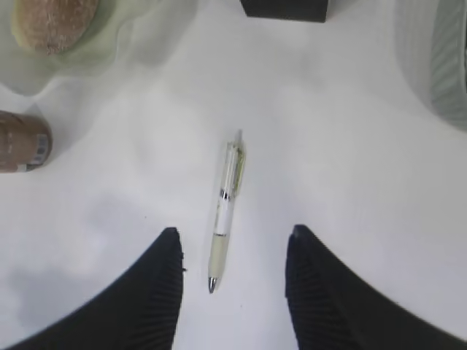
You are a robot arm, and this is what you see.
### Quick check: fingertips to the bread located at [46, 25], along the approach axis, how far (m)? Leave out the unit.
0.235

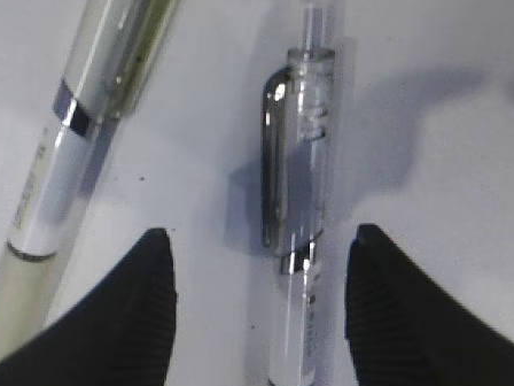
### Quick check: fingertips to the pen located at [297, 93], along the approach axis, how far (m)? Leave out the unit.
0.015

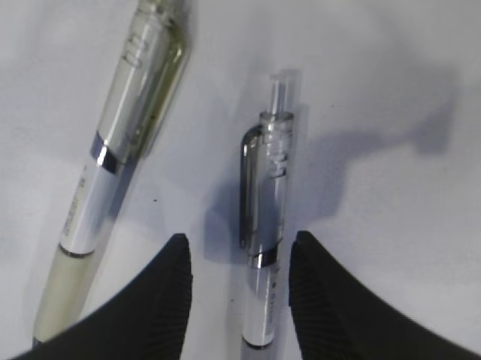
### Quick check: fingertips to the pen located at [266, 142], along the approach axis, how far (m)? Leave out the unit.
0.006

